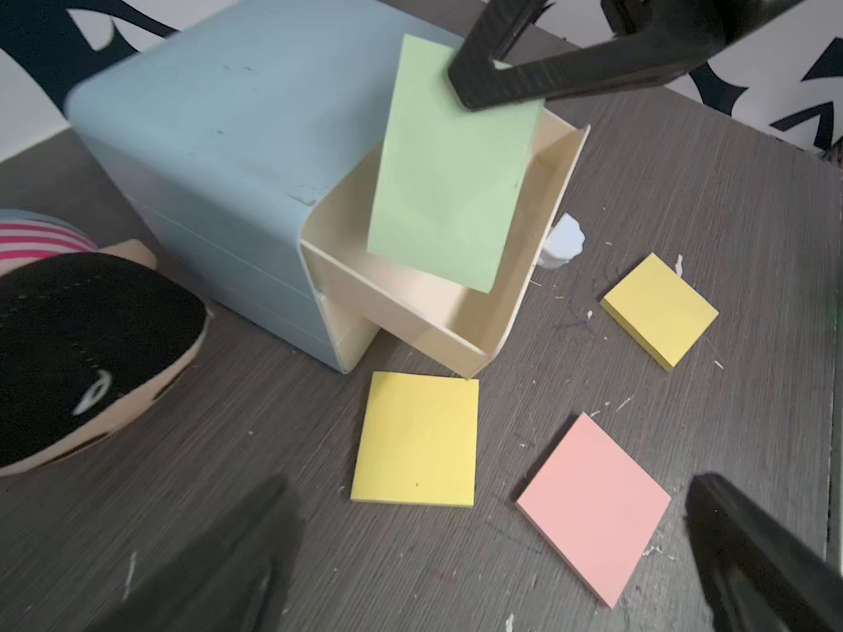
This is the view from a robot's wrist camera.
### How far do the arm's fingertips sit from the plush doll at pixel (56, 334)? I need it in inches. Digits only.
9.3

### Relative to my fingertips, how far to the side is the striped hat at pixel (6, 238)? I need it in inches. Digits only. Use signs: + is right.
-11.2

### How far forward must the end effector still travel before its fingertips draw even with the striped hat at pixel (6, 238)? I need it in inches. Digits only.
6.5

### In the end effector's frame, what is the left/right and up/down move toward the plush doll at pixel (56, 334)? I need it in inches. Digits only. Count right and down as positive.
[-8.2, 1.2]

